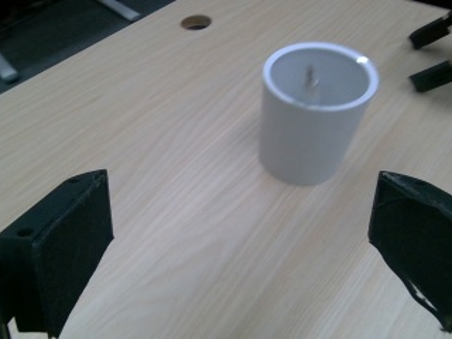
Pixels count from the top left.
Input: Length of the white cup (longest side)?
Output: approx. 5.0 inches
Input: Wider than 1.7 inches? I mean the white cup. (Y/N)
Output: Y
